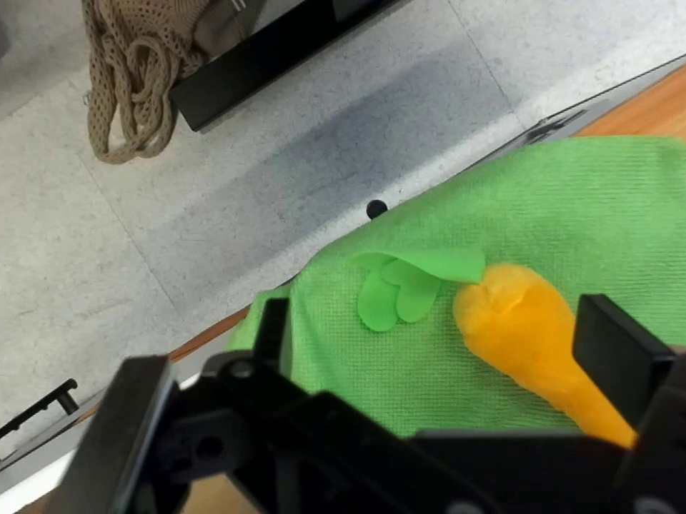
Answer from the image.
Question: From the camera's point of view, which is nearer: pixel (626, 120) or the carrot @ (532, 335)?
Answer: carrot @ (532, 335)

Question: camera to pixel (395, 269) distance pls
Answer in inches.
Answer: 9.7

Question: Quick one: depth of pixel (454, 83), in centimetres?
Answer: 79.0

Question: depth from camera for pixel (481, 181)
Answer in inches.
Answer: 9.9

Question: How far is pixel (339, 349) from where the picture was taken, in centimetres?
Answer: 25.4

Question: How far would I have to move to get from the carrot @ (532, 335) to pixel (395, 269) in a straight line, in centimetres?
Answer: 6.9

